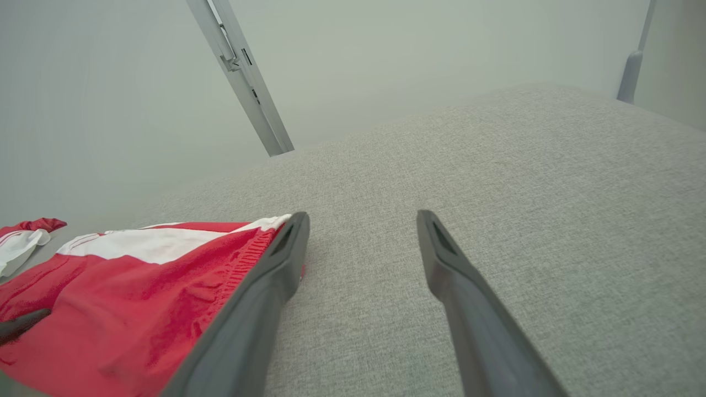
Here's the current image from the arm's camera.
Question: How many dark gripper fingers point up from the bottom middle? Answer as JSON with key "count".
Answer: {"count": 2}

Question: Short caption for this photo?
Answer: Gripper over a grey surface beside crumpled fabric

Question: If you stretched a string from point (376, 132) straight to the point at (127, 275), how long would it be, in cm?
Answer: 33.4 cm

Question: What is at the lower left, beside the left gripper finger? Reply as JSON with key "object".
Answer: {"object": "red and white cloth"}

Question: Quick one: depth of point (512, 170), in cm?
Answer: 24.8 cm

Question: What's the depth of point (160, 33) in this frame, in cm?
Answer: 56.7 cm

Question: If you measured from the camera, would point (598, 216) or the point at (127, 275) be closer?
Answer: Point (598, 216)

